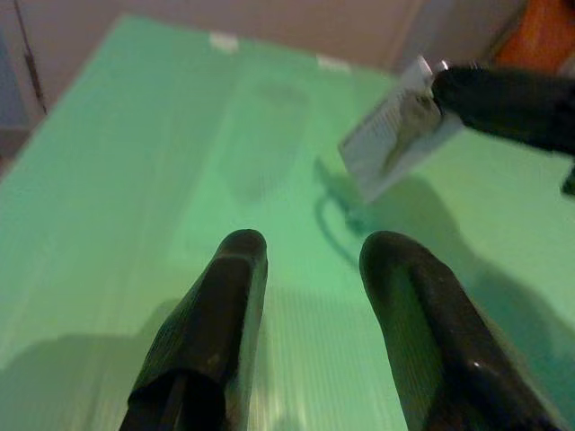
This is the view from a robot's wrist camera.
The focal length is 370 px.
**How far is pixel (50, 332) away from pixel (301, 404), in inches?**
4.0

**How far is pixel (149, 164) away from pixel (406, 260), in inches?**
7.2

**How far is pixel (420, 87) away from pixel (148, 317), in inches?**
6.5

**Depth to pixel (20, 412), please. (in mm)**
120

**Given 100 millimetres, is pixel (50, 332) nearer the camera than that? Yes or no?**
No.

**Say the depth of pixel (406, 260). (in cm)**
7.8

